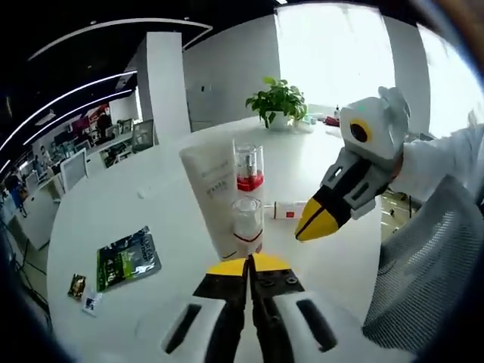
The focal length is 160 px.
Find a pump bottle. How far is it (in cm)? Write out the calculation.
Position in the image: (249, 165)
Endpoints: (248, 143), (250, 191)
Size in pixels = √((250 − 248)² + (191 − 143)²) = 48 px
Real size ≈ 5.6 cm
Distance = focal length × real size ÷ size in pixels = 160 × 5.6 ÷ 48 = 18.7 cm
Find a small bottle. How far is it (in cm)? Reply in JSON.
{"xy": [247, 225], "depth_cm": 16.5}
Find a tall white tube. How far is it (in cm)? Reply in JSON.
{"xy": [214, 200], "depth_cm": 15.6}
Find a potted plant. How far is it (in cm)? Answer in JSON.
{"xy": [282, 98], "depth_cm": 84.9}
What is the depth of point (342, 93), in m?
1.681
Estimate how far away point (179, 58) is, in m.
2.065
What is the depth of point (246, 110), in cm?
270.0
